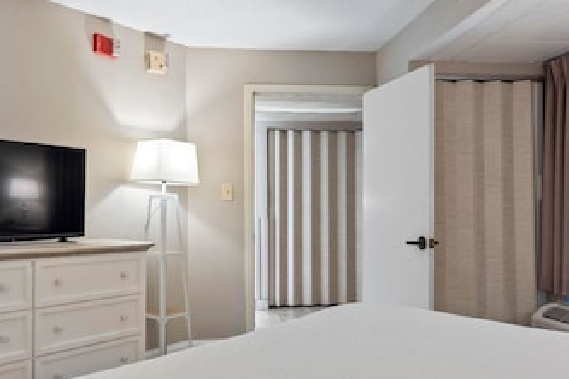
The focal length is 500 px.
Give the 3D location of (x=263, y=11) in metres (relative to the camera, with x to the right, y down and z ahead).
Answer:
(-0.14, -1.09, 3.13)

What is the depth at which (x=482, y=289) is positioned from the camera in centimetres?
355

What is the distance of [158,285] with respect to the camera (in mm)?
3491

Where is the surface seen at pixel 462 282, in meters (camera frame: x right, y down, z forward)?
(1.23, 0.66, 3.54)

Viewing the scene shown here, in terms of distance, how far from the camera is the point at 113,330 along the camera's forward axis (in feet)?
8.42

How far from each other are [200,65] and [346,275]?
10.0ft

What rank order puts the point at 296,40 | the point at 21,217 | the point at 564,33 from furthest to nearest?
1. the point at 296,40
2. the point at 564,33
3. the point at 21,217

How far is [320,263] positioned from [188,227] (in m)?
2.39

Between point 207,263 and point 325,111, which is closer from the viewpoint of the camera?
point 207,263

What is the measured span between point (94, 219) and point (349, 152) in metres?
3.40

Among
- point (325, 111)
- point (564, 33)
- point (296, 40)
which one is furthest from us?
point (325, 111)

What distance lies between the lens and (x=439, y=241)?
3.56 metres

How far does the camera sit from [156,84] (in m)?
3.54

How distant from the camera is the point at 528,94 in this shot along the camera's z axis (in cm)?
363

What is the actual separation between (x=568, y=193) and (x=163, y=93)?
281 centimetres

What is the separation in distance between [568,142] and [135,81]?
2888 mm

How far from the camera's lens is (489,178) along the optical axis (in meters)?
3.59

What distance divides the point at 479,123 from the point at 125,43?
8.21 feet

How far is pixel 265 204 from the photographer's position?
5679 mm

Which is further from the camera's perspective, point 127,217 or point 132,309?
point 127,217

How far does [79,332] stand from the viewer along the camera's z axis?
7.87ft

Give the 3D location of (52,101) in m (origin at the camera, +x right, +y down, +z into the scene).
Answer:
(-1.39, -0.52, 2.92)

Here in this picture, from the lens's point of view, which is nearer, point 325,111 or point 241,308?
point 241,308
